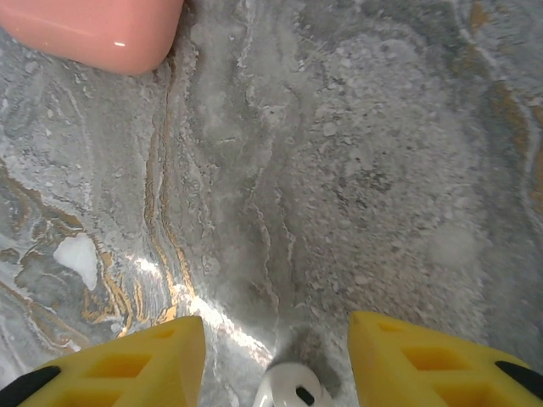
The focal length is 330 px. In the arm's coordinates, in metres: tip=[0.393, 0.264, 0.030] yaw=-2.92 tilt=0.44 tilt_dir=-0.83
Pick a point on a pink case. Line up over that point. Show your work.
Pink case: pixel (115, 36)
Spot straight below the gripper: (285, 311)
Gap right in the picture ≈ -0.041 m
Gap up in the picture ≈ 0.082 m
Picture right, in the arm's axes = (cos(yaw), sin(yaw)) = (cos(-2.92), sin(-2.92)) = (-0.976, -0.220)
Picture up, in the arm's axes = (-sin(yaw), cos(yaw)) = (0.220, -0.976)
Move = gap right × picture right + gap up × picture up = -0.041 × (-0.976, -0.220) + 0.082 × (0.220, -0.976) = (0.058, -0.071) m
Goal = tip + move = (0.393, 0.264) + (0.058, -0.071) = (0.451, 0.193) m
Length of the move = √(0.058² + (-0.071)²) = 0.092 m
Lined up already (within 0.02 m)? 0.092 ≥ 0.02, so no
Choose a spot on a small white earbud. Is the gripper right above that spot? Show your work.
Small white earbud: pixel (289, 385)
Spot straight below the gripper: (285, 311)
Gap right in the picture ≈ 0.003 m
Gap up in the picture ≈ -0.019 m
Picture right, in the arm's axes = (cos(yaw), sin(yaw)) = (cos(-2.92), sin(-2.92)) = (-0.976, -0.220)
Picture up, in the arm's axes = (-sin(yaw), cos(yaw)) = (0.220, -0.976)
Move = gap right × picture right + gap up × picture up = 0.003 × (-0.976, -0.220) + (-0.019) × (0.220, -0.976) = (-0.007, 0.018) m
Goal = tip + move = (0.393, 0.264) + (-0.007, 0.018) = (0.386, 0.282) m
Length of the move = √((-0.007)² + 0.018²) = 0.019 m
Lined up (within 0.02 m)? 0.019 < 0.02, so yes
